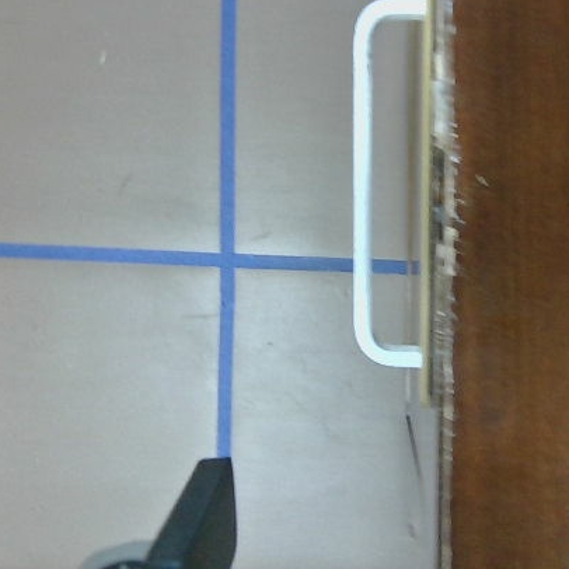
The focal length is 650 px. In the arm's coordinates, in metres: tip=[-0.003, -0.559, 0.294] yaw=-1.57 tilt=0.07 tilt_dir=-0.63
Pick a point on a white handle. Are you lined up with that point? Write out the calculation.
White handle: pixel (391, 7)
Where the gripper would land: (380, 293)
Gap right in the picture ≈ 0.003 m
Gap up in the picture ≈ 0.162 m
Picture right, in the arm's axes = (cos(yaw), sin(yaw)) = (cos(-1.57), sin(-1.57)) = (0.001, -1.000)
Picture up, in the arm's axes = (-sin(yaw), cos(yaw)) = (1.000, 0.001)
Move = gap right * picture right + gap up * picture up = 0.003 * (0.001, -1.000) + 0.162 * (1.000, 0.001) = (0.162, -0.003) m
New position = tip + move = (-0.003, -0.559) + (0.162, -0.003) = (0.159, -0.562) m
Length of the move = sqrt(0.162^2 + (-0.003)^2) = 0.162 m
Lined up (within 0.02 m)? 0.162 >= 0.02, so no
